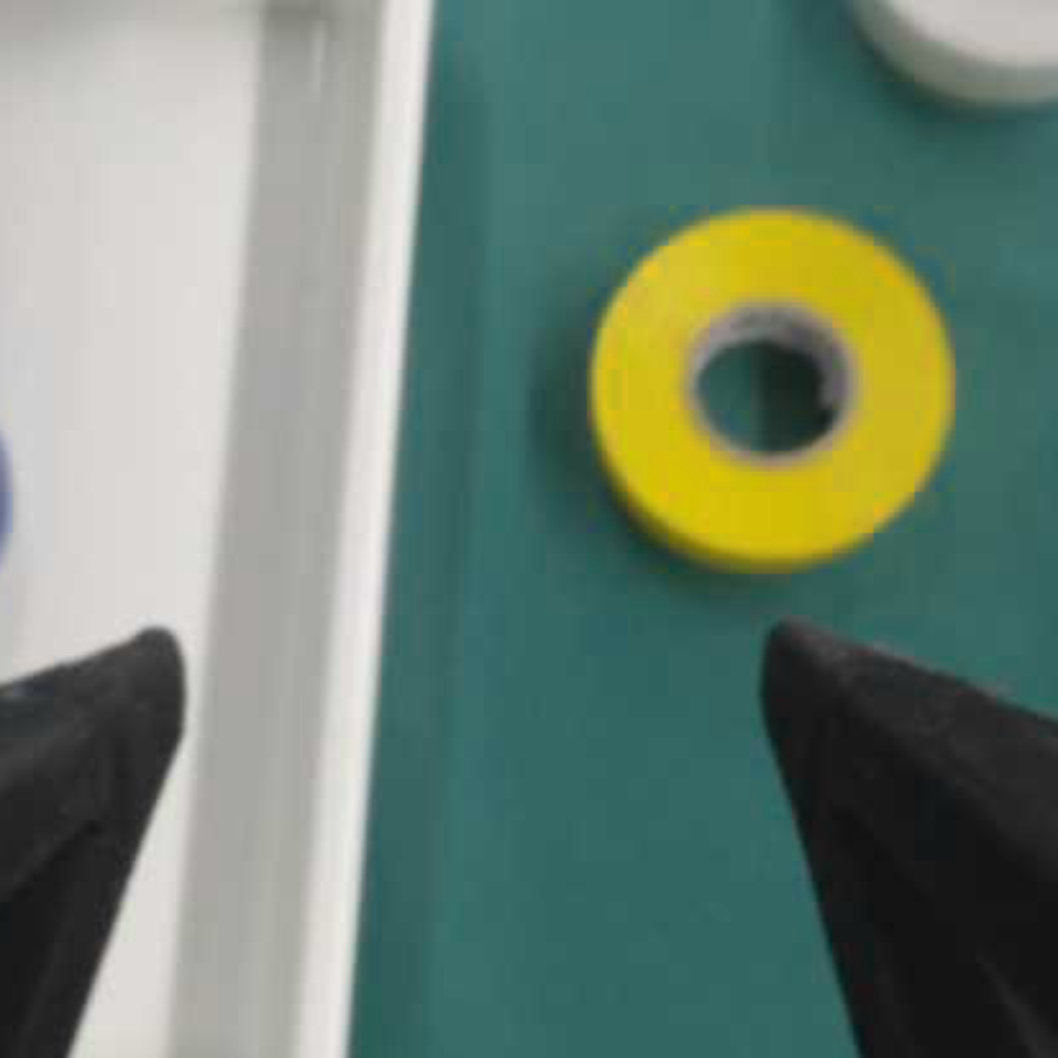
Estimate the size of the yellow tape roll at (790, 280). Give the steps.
Actual size ≈ 7.7 cm
Edge pixels: (772, 211), (772, 569)
Size in the image = 569 − 211 = 358 px
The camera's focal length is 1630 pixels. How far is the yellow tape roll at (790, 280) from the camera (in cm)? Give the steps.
Depth = focal length × actual size ÷ size in the image = 1630 × 7.7 ÷ 358 = 35.1 cm
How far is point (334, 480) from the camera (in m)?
0.325
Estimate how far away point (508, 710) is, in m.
0.352
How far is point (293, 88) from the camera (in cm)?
37.4
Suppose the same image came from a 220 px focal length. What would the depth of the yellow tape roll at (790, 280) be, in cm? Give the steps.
Depth = focal length × actual size ÷ size in the image = 220 × 7.7 ÷ 358 = 4.7 cm
